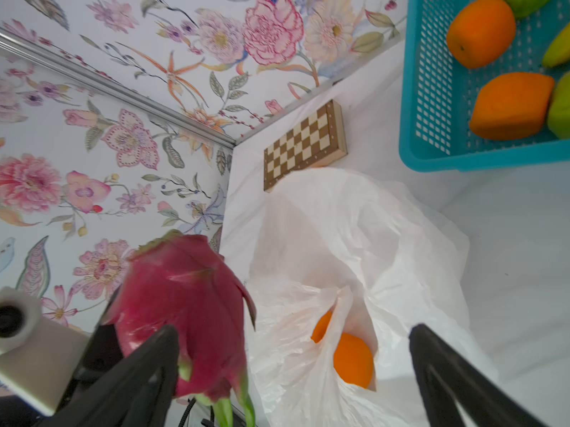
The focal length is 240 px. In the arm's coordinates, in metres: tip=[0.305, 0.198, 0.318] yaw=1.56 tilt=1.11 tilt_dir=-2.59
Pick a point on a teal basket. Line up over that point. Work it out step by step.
Teal basket: pixel (438, 143)
Where the gripper would land: (472, 316)
Offset right in the picture ≈ 0.021 m (measured in the arm's xy plane; from this camera angle, the point appears left of the landing spot)
Offset up in the picture ≈ 0.201 m
Picture right, in the arm's axes = (cos(yaw), sin(yaw)) = (cos(1.56), sin(1.56)) = (0.011, 1.000)
Picture up, in the arm's axes = (-sin(yaw), cos(yaw)) = (-1.000, 0.011)
Move = offset right × picture right + offset up × picture up = 0.021 × (0.011, 1.000) + 0.201 × (-1.000, 0.011) = (-0.201, 0.023) m
Goal = tip + move = (0.305, 0.198) + (-0.201, 0.023) = (0.104, 0.221) m
Length of the move = √((-0.201)² + 0.023²) = 0.202 m
Already lined up (within 0.02 m)? 0.202 ≥ 0.02, so no
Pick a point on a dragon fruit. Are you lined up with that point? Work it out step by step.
Dragon fruit: pixel (182, 289)
Where the gripper would land: (472, 316)
Offset right in the picture ≈ -0.090 m
Offset up in the picture ≈ 0.021 m
Picture right, in the arm's axes = (cos(yaw), sin(yaw)) = (cos(1.56), sin(1.56)) = (0.011, 1.000)
Picture up, in the arm's axes = (-sin(yaw), cos(yaw)) = (-1.000, 0.011)
Move = offset right × picture right + offset up × picture up = -0.090 × (0.011, 1.000) + 0.021 × (-1.000, 0.011) = (-0.022, -0.090) m
Goal = tip + move = (0.305, 0.198) + (-0.022, -0.090) = (0.283, 0.108) m
Length of the move = √((-0.022)² + (-0.090)²) = 0.093 m
Lined up (within 0.02 m)? 0.093 ≥ 0.02, so no
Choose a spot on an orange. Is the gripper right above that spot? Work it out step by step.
Orange: pixel (512, 103)
Where the gripper would land: (472, 316)
Offset right in the picture ≈ 0.098 m
Offset up in the picture ≈ 0.197 m
Picture right, in the arm's axes = (cos(yaw), sin(yaw)) = (cos(1.56), sin(1.56)) = (0.011, 1.000)
Picture up, in the arm's axes = (-sin(yaw), cos(yaw)) = (-1.000, 0.011)
Move = offset right × picture right + offset up × picture up = 0.098 × (0.011, 1.000) + 0.197 × (-1.000, 0.011) = (-0.196, 0.100) m
Goal = tip + move = (0.305, 0.198) + (-0.196, 0.100) = (0.109, 0.298) m
Length of the move = √((-0.196)² + 0.100²) = 0.220 m
Lined up (within 0.02 m)? 0.220 ≥ 0.02, so no
